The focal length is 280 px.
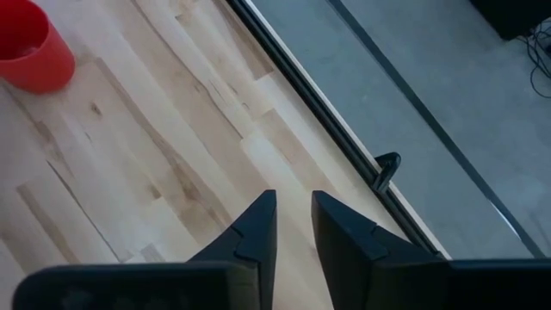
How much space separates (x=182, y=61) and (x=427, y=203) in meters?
1.481

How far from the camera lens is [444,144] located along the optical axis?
64.16 inches

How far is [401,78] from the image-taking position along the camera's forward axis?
1672mm

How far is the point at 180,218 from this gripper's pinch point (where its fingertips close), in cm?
32.1

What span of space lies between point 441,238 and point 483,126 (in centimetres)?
80.8

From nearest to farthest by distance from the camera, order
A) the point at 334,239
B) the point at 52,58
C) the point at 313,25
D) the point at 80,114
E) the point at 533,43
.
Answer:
the point at 334,239, the point at 52,58, the point at 80,114, the point at 313,25, the point at 533,43

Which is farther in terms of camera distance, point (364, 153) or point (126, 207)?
point (364, 153)

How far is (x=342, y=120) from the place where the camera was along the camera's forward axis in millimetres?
483

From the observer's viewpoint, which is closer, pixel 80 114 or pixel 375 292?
pixel 375 292

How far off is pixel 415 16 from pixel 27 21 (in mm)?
2080

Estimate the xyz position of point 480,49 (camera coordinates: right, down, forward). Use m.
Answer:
(1.430, -0.725, 1.926)

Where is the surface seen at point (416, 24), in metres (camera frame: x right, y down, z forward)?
(0.930, -0.850, 1.825)

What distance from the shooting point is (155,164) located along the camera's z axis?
0.398m

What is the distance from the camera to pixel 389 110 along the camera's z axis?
158.8 centimetres

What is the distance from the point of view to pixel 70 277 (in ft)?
0.111

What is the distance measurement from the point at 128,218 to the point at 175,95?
19.0 centimetres

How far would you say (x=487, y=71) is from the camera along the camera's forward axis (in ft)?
6.191

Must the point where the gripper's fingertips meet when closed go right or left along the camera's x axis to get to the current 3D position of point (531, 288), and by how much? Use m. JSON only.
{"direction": "right", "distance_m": 0.023}

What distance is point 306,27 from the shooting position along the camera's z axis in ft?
5.220

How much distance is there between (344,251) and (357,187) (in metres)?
0.417

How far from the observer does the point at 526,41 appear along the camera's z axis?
2.085 metres

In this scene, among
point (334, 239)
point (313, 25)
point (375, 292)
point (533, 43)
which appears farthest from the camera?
point (533, 43)

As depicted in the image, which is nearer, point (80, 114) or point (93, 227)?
point (93, 227)

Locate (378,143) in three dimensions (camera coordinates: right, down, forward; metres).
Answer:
(0.560, -0.059, 1.511)

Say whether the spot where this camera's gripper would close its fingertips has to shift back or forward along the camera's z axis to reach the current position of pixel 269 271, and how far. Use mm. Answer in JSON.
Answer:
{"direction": "back", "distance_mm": 35}

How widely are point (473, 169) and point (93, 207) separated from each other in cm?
190.1

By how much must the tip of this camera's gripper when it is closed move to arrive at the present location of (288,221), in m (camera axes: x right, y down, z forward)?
(0.011, 0.084, 0.320)
